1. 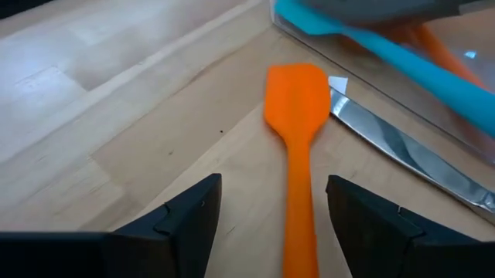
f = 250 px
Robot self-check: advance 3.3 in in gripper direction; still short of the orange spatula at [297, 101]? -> no
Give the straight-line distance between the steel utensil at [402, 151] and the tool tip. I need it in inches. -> 2.6
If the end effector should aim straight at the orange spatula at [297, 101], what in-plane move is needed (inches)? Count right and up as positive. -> (0.6, 1.1)
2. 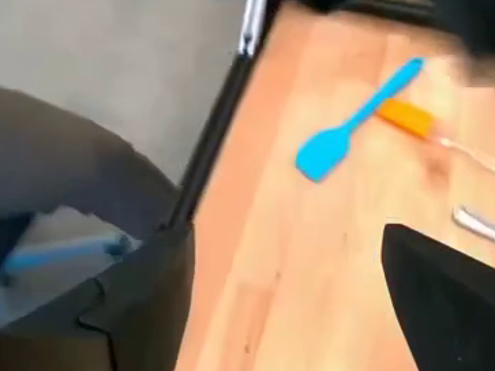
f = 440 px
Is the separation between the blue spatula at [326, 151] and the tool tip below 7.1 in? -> no
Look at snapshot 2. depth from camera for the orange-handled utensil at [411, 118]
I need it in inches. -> 19.1
